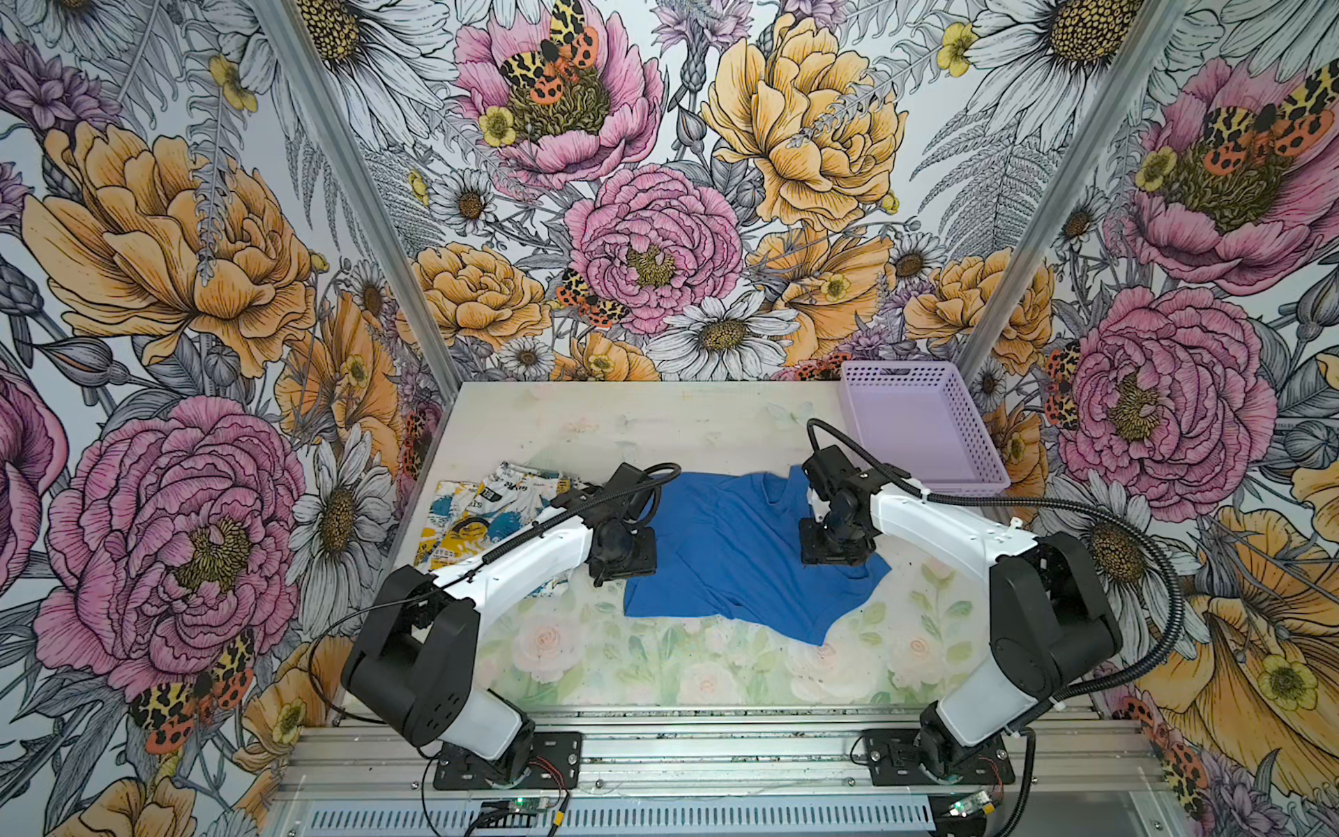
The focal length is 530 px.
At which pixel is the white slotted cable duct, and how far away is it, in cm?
(307, 817), 71.9 cm
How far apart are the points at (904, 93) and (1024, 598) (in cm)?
76.4
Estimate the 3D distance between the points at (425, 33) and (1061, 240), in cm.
108.1
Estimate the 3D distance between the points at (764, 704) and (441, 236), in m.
0.991
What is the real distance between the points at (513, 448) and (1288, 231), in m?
1.200
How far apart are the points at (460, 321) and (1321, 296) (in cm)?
129.8
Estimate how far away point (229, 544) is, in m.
0.657
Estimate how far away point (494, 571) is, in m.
0.502
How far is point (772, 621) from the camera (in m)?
0.875
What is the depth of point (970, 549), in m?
0.522
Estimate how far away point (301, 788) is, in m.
0.738
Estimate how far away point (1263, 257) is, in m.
0.619
